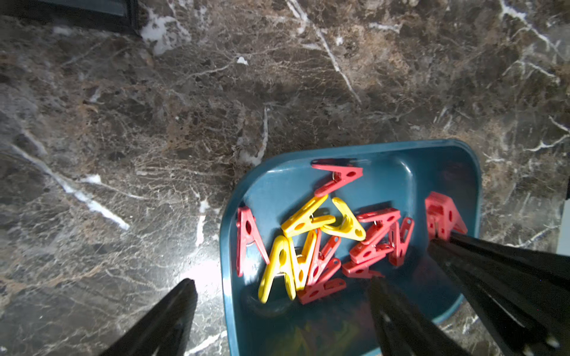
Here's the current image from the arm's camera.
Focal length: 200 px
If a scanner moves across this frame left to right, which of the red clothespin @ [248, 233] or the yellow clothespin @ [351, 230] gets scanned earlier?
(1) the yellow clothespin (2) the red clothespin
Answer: 2
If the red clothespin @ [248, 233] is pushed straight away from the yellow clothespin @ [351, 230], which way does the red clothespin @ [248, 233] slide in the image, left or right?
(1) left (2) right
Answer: 1
